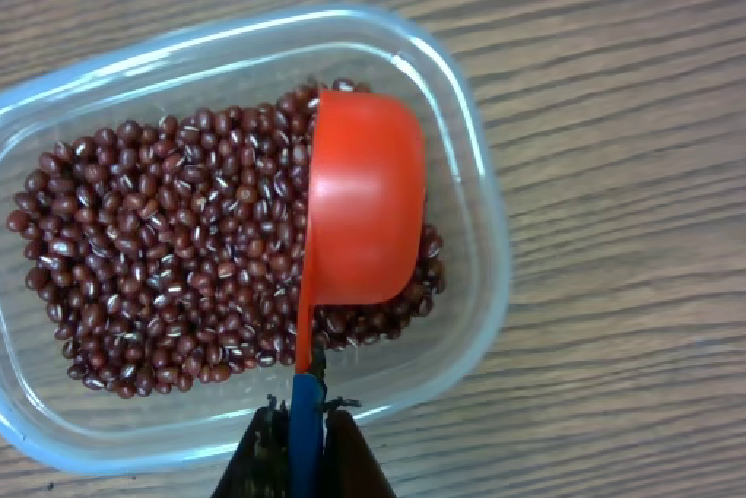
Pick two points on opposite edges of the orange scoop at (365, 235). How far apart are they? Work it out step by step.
True size ≈ 2.9 cm
Endpoints: (307, 231), (418, 240)
Size in the image = √((418 - 307)² + (240 - 231)²) = 111 px
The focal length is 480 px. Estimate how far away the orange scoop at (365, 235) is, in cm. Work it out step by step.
Distance from the camera = focal length × true size / size in the image = 480 × 2.9 / 111 = 12.5 cm
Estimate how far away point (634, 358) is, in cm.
20.1
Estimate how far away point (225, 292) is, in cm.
16.9
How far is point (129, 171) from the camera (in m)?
0.157
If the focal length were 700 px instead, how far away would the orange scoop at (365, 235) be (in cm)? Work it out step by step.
Distance from the camera = focal length × true size / size in the image = 700 × 2.9 / 111 = 18.3 cm
